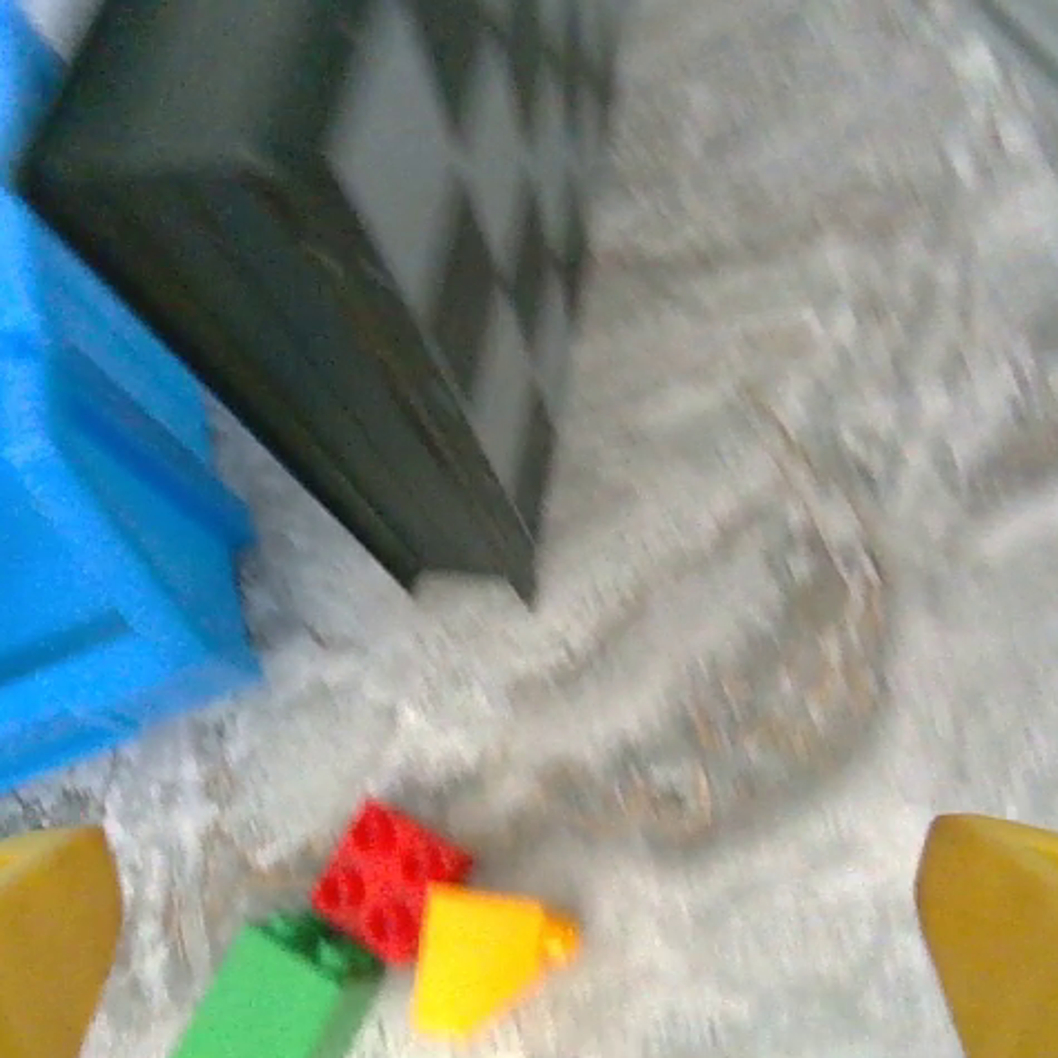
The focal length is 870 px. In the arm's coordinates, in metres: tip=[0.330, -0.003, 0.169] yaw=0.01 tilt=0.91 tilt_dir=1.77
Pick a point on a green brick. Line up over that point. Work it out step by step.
Green brick: at (292, 992)
Going straight down, the gripper lands at: (658, 914)
Offset right in the image ≈ -0.086 m
Offset up in the image ≈ -0.016 m
Image right, in the arm's axes = (cos(yaw), sin(yaw)) = (cos(0.01), sin(0.01)) = (1.000, 0.010)
Image up, in the arm's axes = (-sin(yaw), cos(yaw)) = (-0.010, 1.000)
Move = offset right × image right + offset up × image up = -0.086 × (1.000, 0.010) + (-0.016) × (-0.010, 1.000) = (-0.086, -0.017) m
New position = tip + move = (0.330, -0.003) + (-0.086, -0.017) = (0.244, -0.020) m
Length of the move = √((-0.086)² + (-0.017)²) = 0.088 m
Already lined up (within 0.02 m)? 0.088 ≥ 0.02, so no
